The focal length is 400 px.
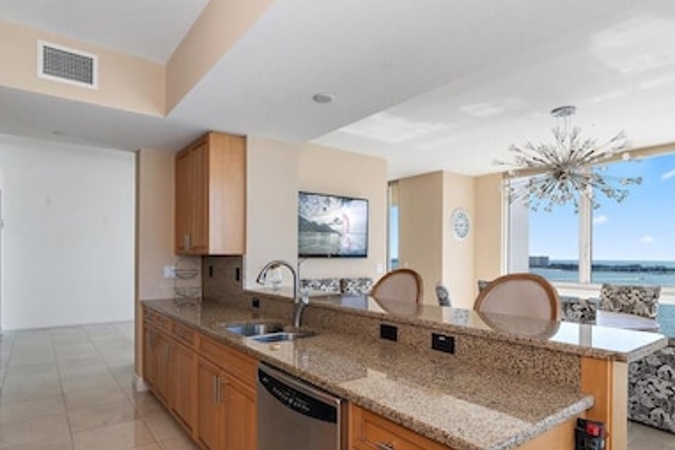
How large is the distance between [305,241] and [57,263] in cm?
486

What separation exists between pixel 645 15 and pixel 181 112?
3.03 metres

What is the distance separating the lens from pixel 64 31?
2573 millimetres

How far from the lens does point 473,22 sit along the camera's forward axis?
1923 mm

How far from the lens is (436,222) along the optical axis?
6.81m

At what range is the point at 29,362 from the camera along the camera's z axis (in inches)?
175

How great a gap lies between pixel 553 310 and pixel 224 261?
110 inches

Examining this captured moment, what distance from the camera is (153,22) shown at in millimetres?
2519

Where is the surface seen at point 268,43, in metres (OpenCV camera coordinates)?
(-0.35, -0.87, 2.04)

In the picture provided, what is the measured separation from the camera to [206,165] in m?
3.40

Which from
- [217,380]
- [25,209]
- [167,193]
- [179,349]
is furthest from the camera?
[25,209]

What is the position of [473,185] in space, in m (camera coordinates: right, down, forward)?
(2.35, -0.64, 7.36)

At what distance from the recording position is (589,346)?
51.4 inches

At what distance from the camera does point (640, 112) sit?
435 cm

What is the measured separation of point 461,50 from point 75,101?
2442 millimetres

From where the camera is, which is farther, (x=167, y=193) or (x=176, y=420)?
(x=167, y=193)

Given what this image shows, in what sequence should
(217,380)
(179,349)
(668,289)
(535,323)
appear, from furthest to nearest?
(668,289), (179,349), (217,380), (535,323)

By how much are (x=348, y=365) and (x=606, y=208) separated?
5854 millimetres

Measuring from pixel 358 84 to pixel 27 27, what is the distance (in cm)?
210

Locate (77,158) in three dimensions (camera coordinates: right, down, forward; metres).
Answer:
(-4.59, -1.12, 6.84)

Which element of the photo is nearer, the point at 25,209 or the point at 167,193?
the point at 167,193

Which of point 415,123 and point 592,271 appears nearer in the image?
point 415,123

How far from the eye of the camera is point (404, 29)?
1.97 m
